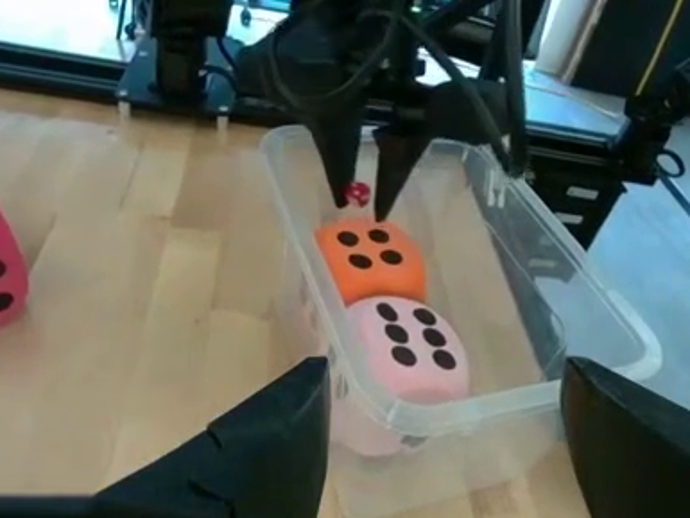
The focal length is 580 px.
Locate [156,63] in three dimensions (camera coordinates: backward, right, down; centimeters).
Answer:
(-70.1, -21.7, -22.7)

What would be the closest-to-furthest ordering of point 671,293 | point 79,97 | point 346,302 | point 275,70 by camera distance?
point 275,70 < point 346,302 < point 79,97 < point 671,293

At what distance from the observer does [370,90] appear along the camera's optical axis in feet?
1.094

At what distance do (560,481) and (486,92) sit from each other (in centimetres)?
29.6

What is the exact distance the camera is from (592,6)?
3407 millimetres

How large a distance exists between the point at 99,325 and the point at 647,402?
1.429ft

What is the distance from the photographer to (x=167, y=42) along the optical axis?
2.237 feet

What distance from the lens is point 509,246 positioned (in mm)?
469

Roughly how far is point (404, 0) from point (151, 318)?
30.0 centimetres

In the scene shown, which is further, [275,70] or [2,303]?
[2,303]

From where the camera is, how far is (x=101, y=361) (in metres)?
0.427

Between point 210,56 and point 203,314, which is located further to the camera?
point 210,56

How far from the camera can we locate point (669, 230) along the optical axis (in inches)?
89.13

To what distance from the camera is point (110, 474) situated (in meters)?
0.366

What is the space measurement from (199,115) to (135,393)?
392mm

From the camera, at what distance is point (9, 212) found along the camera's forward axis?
52.4 cm

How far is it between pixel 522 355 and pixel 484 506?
163mm

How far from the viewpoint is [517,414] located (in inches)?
11.00

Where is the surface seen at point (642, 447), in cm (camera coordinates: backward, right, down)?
(-7.3, 4.0, 2.5)

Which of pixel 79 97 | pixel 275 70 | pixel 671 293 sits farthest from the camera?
pixel 671 293

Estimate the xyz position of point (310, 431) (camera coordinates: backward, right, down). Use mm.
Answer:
(-88, -5, 26)

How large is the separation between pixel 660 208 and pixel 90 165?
241.6 centimetres

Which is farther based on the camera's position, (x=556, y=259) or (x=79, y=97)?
(x=79, y=97)
